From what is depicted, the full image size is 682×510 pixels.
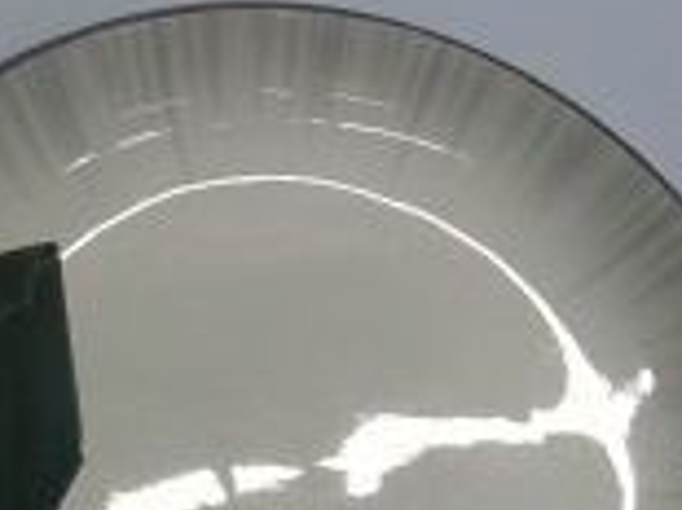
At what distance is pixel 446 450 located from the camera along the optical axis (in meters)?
0.186

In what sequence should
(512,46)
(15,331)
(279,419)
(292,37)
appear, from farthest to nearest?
(512,46) → (292,37) → (279,419) → (15,331)

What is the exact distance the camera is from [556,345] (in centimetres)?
20.3

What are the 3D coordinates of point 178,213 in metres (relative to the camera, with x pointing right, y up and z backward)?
(-0.033, 0.008, -0.194)

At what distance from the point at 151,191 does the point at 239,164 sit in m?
0.020

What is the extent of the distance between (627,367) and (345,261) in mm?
63

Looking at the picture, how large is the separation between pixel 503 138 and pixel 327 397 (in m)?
0.069

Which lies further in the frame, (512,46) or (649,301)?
(512,46)

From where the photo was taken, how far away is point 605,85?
0.257 meters

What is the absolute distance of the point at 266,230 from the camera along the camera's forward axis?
19.8 cm

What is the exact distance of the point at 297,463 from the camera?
0.177m

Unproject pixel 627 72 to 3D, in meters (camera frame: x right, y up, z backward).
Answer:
(0.077, 0.049, -0.262)

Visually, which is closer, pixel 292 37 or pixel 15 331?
pixel 15 331

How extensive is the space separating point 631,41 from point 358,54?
102mm

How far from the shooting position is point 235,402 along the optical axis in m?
0.179

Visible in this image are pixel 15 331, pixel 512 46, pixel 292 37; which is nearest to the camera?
pixel 15 331

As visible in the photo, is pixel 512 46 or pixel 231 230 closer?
pixel 231 230

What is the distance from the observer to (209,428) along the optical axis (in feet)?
0.575

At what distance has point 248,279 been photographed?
19.2 cm

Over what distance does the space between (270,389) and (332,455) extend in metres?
0.017

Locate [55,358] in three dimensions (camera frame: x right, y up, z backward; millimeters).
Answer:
(-30, -11, -100)

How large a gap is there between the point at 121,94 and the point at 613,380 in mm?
116

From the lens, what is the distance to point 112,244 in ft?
0.612
